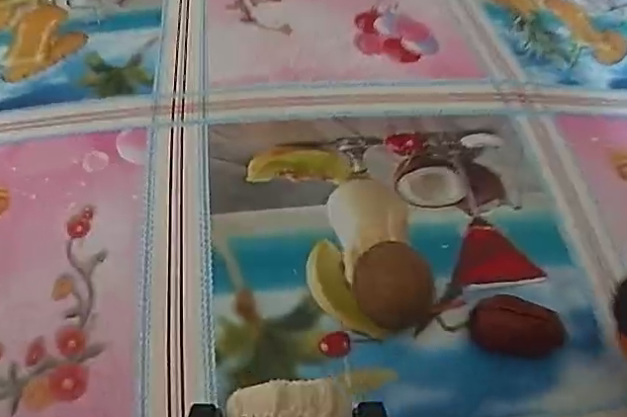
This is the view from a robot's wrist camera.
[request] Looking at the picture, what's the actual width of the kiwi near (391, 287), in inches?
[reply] around 0.9 in
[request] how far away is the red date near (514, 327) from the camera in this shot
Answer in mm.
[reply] around 166 mm
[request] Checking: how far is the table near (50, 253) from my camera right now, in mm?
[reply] around 185 mm
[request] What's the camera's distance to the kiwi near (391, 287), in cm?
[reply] around 15.9 cm
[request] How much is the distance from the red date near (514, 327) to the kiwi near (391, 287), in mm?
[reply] around 41 mm
